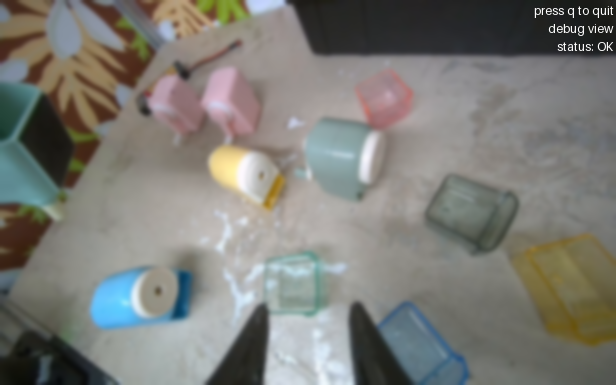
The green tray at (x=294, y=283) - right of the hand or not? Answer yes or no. No.
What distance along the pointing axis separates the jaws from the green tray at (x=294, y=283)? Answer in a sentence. Measured along the approach axis, the fingertips are short of the green tray at (x=294, y=283) by 116 millimetres.
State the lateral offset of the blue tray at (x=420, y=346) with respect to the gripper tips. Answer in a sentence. For the fingers to line up with the blue tray at (x=420, y=346), the hand should shift 99 millimetres to the right.
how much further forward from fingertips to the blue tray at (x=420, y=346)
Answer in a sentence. Depth-wise, along the approach, the blue tray at (x=420, y=346) lies in front of the fingers by 52 millimetres.
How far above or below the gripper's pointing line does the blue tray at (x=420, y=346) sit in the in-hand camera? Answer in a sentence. From the hand camera's perspective, the blue tray at (x=420, y=346) is offset from the gripper centerline by 111 millimetres down.
